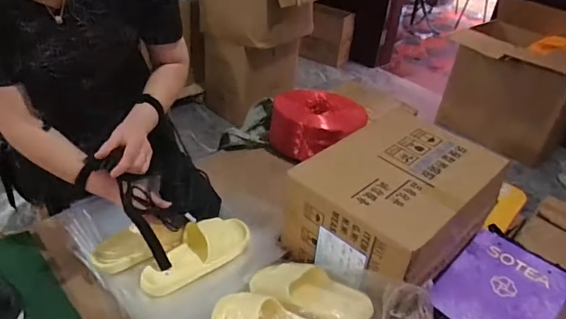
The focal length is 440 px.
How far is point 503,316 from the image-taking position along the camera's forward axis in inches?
32.64

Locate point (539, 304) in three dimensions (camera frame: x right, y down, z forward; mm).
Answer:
(488, 275, 839)

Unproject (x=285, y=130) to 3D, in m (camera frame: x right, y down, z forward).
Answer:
(0.007, -0.078, 1.206)

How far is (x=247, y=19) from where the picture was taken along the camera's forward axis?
206.4 cm

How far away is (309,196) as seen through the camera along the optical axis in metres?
0.803

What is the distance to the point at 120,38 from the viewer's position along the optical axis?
0.836 metres

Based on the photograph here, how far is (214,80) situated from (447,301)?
1733 mm

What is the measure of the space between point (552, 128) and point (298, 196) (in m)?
1.672

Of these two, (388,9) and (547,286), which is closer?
(547,286)

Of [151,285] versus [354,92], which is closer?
[151,285]

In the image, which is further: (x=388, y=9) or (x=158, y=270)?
(x=388, y=9)

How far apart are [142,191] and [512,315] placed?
0.739m

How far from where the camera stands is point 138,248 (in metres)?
0.889

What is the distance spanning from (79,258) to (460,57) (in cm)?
201.4

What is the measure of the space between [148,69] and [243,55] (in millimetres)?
1328

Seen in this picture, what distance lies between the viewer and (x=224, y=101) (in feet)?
7.628

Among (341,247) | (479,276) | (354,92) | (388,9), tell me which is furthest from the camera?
(388,9)

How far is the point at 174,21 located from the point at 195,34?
150.5 cm

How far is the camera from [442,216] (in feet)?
2.469

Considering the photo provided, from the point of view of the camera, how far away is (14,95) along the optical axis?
2.595 ft

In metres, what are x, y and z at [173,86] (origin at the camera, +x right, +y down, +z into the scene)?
(-0.232, -0.154, 0.936)

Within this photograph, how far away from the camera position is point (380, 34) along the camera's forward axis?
9.048 ft

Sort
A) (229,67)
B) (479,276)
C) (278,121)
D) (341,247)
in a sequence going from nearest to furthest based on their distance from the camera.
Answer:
(341,247) → (479,276) → (278,121) → (229,67)
